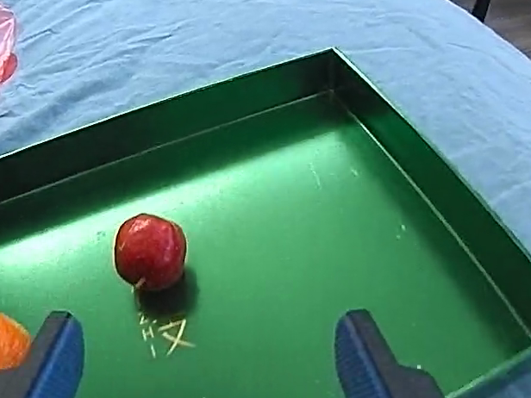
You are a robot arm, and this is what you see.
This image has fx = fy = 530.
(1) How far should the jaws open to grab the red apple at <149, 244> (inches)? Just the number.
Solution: 1.3
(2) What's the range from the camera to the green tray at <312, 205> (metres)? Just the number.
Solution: 0.274
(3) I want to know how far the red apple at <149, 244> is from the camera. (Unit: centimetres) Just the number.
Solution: 23.5
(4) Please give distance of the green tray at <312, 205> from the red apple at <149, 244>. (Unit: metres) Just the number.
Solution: 0.091
